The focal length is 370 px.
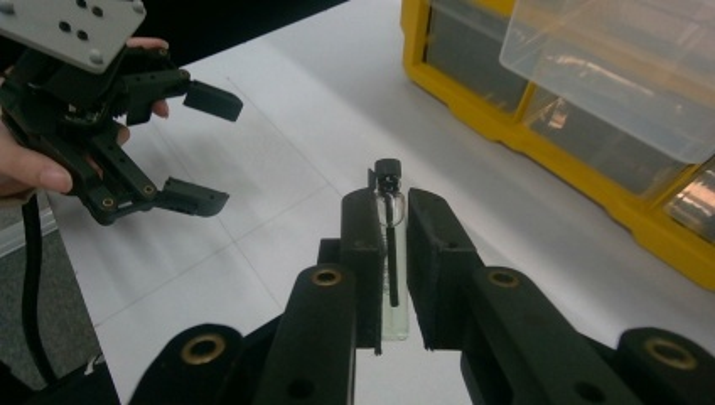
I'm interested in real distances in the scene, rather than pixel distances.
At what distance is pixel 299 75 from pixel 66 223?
26.3 cm

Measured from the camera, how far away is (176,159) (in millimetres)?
339

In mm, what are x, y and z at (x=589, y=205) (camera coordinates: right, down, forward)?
(193, 3, 303)

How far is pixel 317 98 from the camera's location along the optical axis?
389 millimetres

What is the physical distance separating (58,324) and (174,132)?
0.96 metres

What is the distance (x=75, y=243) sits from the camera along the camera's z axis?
0.29m

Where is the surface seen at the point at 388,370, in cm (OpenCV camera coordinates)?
(2.0, 10.7, 23.3)

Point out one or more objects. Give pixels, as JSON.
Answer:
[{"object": "small clear glass vial", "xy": [388, 279]}]

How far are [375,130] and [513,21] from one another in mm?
177

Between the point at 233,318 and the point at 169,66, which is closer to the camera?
the point at 233,318

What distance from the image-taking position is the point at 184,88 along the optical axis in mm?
277

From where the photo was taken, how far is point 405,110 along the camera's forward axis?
1.237ft

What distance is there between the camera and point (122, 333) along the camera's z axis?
0.25 metres

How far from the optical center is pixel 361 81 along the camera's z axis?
0.41 meters

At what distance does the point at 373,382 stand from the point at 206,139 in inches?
10.43

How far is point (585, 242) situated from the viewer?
0.928 feet

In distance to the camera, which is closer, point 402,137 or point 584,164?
point 584,164

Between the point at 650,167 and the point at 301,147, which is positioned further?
the point at 301,147
